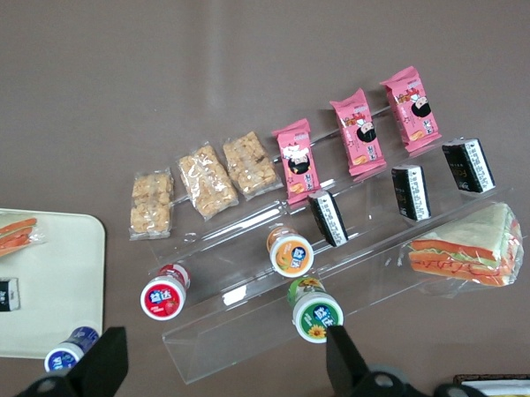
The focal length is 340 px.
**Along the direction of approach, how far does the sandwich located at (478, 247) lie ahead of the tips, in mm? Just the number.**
215

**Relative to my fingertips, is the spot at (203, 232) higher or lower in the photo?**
higher

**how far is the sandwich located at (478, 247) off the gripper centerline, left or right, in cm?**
25.7 to the right

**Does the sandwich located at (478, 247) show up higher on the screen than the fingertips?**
yes

